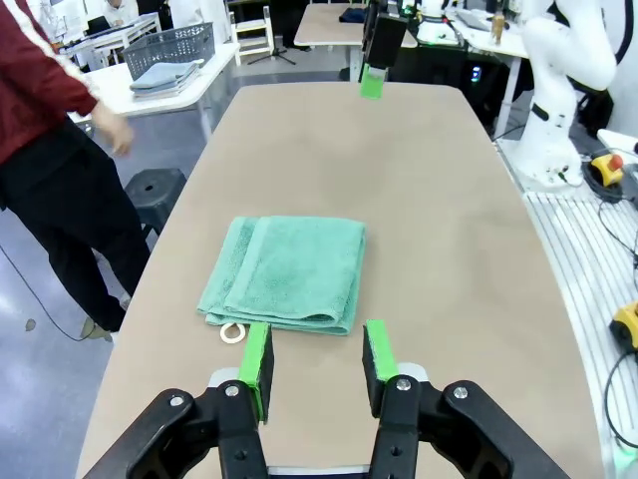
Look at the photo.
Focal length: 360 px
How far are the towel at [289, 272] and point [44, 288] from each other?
about 71.2 inches
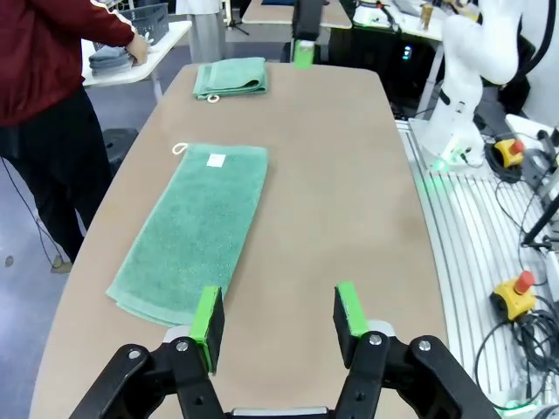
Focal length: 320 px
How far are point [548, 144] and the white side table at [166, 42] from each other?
about 56.8 inches
